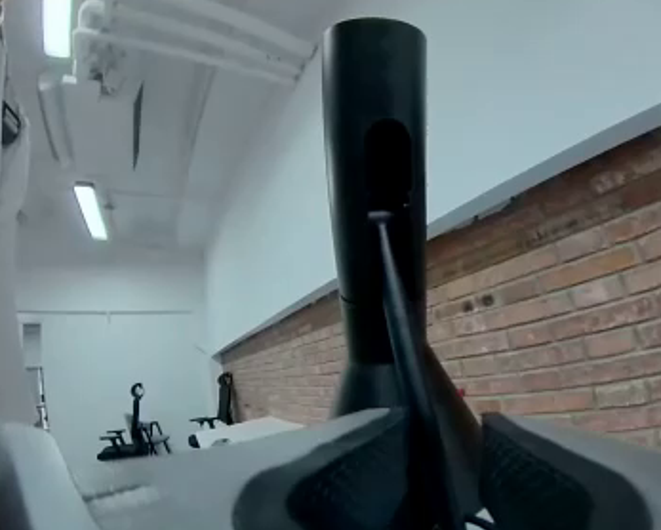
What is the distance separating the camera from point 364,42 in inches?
4.11

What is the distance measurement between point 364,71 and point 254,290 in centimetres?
204.3

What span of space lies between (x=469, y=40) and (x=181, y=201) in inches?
135.57

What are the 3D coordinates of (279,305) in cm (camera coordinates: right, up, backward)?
(-28.4, -22.1, -164.1)

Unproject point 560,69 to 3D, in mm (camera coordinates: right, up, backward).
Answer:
(434, 423, -394)

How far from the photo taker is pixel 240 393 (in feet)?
10.470

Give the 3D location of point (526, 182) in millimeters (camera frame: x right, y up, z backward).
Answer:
(410, 189, -508)

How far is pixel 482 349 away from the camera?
677 millimetres

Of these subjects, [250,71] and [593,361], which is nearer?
[593,361]

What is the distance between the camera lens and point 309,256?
131.4 centimetres

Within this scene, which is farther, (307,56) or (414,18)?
(307,56)

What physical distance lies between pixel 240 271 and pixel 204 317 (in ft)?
6.892

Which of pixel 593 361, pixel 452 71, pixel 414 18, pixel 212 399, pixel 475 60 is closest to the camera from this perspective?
pixel 593 361

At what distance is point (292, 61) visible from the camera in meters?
1.610

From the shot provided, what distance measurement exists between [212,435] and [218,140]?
2.274 m

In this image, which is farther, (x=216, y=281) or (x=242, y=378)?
(x=216, y=281)

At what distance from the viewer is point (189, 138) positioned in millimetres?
2500

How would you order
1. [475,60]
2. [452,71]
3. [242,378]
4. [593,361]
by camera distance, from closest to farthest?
[593,361] < [475,60] < [452,71] < [242,378]

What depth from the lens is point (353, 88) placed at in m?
0.114

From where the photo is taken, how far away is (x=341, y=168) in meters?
0.124

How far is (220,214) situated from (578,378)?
3631 mm

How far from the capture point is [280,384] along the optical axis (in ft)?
6.653

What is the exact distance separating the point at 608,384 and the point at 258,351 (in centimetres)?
246.0
